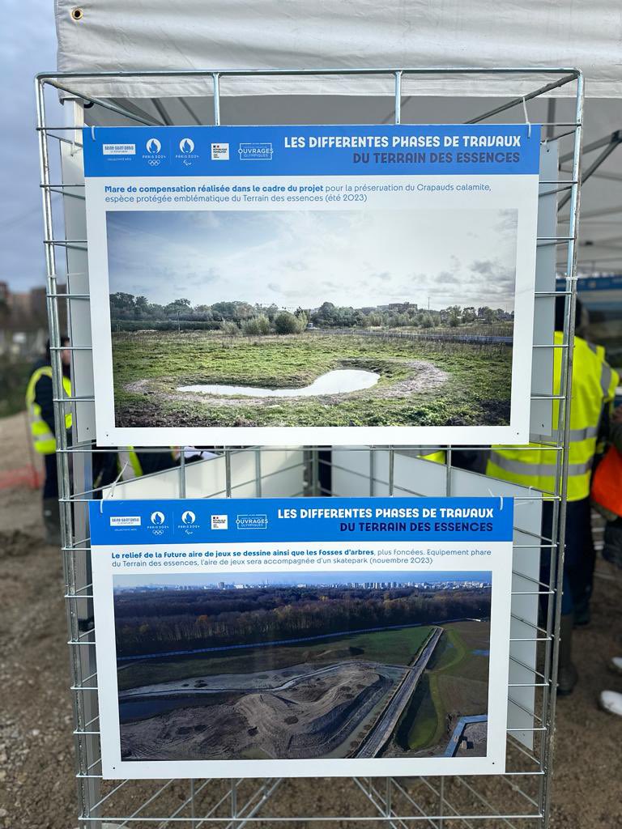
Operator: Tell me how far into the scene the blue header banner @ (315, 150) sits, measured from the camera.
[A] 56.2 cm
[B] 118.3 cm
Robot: [B] 118.3 cm
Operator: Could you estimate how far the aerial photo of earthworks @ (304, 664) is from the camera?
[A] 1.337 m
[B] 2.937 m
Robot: [A] 1.337 m
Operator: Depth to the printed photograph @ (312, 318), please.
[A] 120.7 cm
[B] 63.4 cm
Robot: [A] 120.7 cm
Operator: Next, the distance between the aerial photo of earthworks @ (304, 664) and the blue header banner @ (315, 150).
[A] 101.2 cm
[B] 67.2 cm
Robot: [A] 101.2 cm
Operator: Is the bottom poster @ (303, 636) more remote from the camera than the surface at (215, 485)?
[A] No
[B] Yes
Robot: [A] No
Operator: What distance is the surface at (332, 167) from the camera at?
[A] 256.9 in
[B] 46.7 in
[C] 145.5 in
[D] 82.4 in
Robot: [B] 46.7 in
